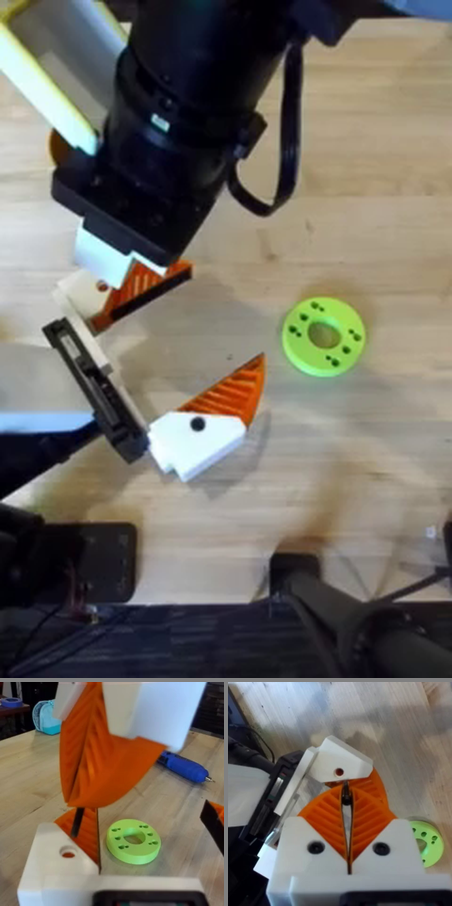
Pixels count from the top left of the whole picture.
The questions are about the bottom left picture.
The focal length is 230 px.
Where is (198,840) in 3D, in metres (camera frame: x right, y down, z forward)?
(0.149, 0.081, 0.404)

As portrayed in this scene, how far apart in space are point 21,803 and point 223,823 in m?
0.372

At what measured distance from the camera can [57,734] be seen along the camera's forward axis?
2.401ft

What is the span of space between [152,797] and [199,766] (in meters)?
0.156

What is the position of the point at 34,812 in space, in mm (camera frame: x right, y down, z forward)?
(-145, 34, 412)

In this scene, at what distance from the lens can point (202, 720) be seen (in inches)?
61.09

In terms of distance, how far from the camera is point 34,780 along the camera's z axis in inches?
19.55

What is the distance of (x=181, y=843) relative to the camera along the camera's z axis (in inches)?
15.47

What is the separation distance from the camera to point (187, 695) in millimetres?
70

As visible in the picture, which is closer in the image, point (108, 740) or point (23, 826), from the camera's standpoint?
point (108, 740)

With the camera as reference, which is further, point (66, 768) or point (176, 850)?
point (176, 850)

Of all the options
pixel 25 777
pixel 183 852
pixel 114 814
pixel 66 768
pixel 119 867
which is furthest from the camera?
pixel 25 777

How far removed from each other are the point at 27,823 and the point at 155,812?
9.56 inches

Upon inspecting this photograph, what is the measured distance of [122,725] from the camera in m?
0.070

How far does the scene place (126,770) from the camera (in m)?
0.082

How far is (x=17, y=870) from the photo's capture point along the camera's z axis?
1.017ft

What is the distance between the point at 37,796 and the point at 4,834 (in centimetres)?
11.2
